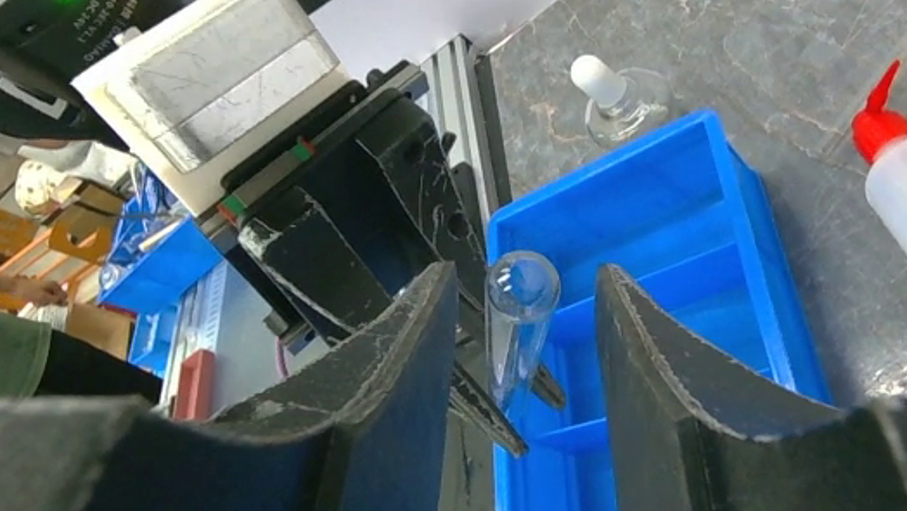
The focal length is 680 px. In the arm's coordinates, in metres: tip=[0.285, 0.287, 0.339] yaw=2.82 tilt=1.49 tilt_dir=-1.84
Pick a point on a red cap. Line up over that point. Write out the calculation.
Red cap: at (878, 127)
Spot straight below the gripper: (876, 497)
Gap right in the picture ≈ 0.067 m
Gap up in the picture ≈ 0.196 m
Picture right, in the arm's axes = (cos(yaw), sin(yaw)) = (cos(2.82), sin(2.82)) = (-0.949, 0.316)
Picture up, in the arm's axes = (-sin(yaw), cos(yaw)) = (-0.316, -0.949)
Move = gap right × picture right + gap up × picture up = 0.067 × (-0.949, 0.316) + 0.196 × (-0.316, -0.949) = (-0.126, -0.165) m
Goal = tip + move = (0.285, 0.287) + (-0.126, -0.165) = (0.159, 0.122) m
Distance to move = √((-0.126)² + (-0.165)²) = 0.208 m
Lined up to begin with (within 0.02 m)? 0.208 ≥ 0.02, so no
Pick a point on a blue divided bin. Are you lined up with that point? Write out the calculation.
Blue divided bin: at (670, 208)
Spot straight below the gripper: (876, 497)
Gap right in the picture ≈ -0.089 m
Gap up in the picture ≈ 0.216 m
Picture right, in the arm's axes = (cos(yaw), sin(yaw)) = (cos(2.82), sin(2.82)) = (-0.949, 0.316)
Picture up, in the arm's axes = (-sin(yaw), cos(yaw)) = (-0.316, -0.949)
Move = gap right × picture right + gap up × picture up = -0.089 × (-0.949, 0.316) + 0.216 × (-0.316, -0.949) = (0.016, -0.233) m
Goal = tip + move = (0.285, 0.287) + (0.016, -0.233) = (0.301, 0.054) m
Distance to move = √(0.016² + (-0.233)²) = 0.234 m
Lined up (within 0.02 m)? 0.234 ≥ 0.02, so no
